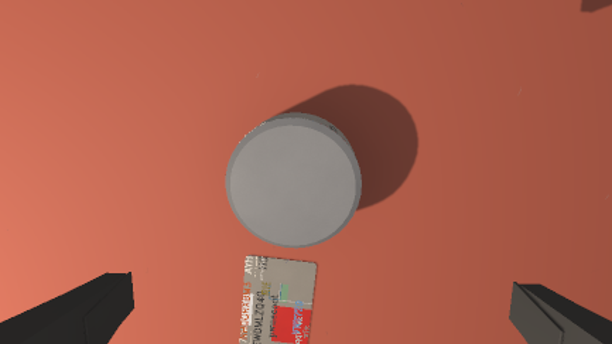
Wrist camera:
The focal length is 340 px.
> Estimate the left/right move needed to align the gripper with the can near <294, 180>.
1.6 cm to the left
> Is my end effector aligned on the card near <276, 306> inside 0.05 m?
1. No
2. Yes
1.
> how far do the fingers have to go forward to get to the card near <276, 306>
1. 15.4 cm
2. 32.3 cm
1.
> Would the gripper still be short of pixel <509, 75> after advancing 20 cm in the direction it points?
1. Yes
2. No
2.
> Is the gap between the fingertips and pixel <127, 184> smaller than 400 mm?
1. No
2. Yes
2.
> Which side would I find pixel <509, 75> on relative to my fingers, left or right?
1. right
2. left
1.
